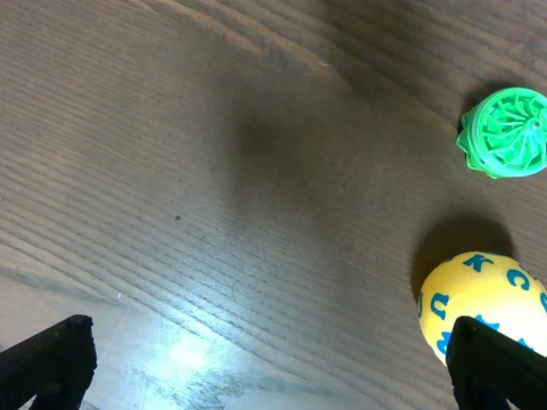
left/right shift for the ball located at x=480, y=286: 10 centimetres right
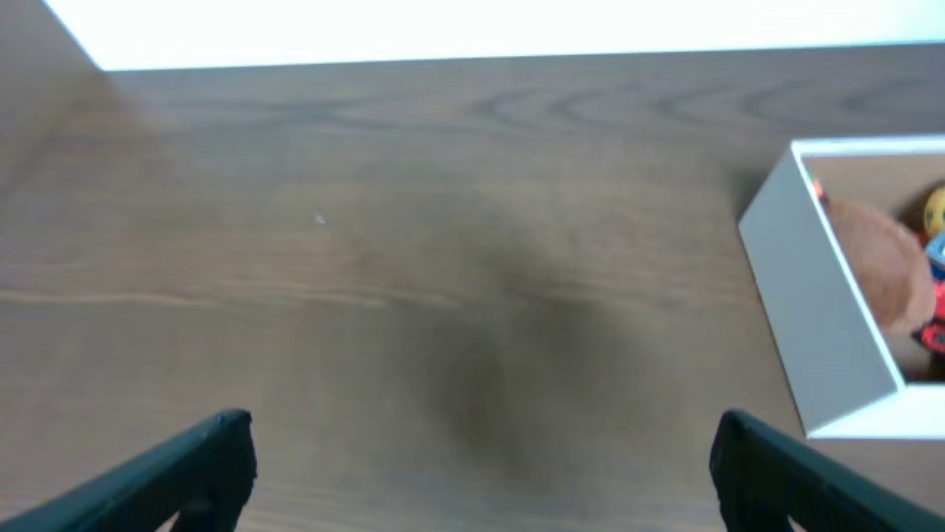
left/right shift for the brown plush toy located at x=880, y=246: 26 centimetres right
